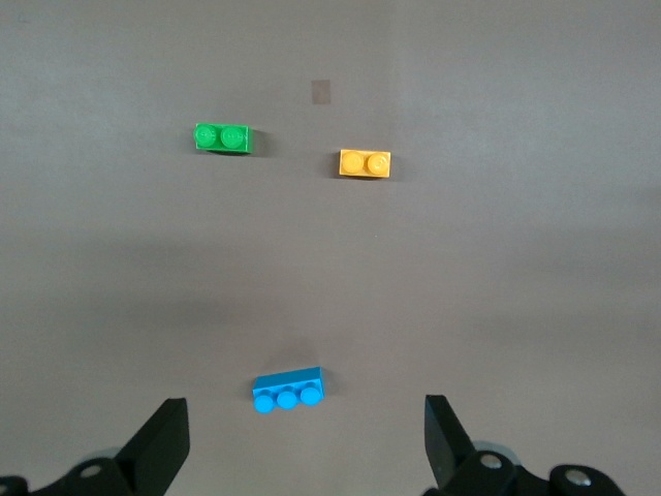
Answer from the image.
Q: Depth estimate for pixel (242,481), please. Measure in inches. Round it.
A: 24
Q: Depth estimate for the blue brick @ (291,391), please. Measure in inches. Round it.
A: 22
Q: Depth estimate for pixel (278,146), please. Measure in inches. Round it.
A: 21
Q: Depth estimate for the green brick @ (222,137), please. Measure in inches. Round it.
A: 19
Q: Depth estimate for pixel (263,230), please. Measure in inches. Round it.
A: 21
